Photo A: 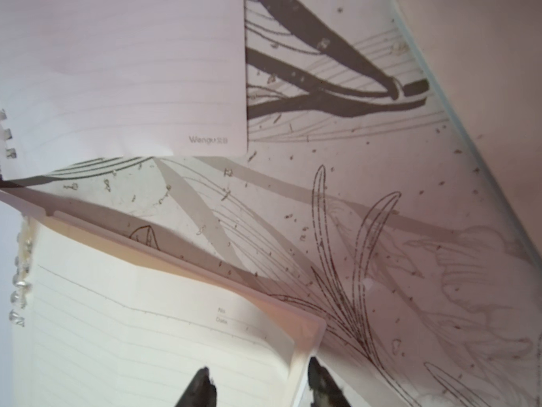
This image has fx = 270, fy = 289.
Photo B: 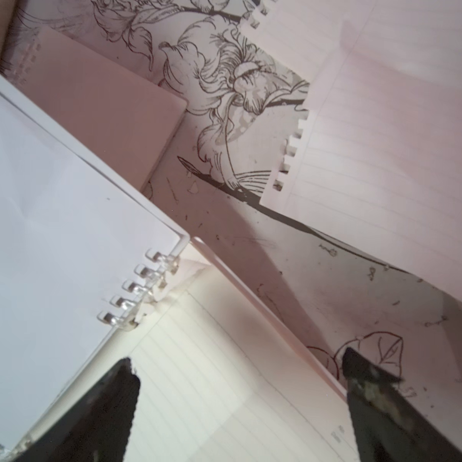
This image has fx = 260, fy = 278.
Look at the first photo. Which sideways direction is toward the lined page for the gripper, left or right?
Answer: left
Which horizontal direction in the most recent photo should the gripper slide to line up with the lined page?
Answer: right
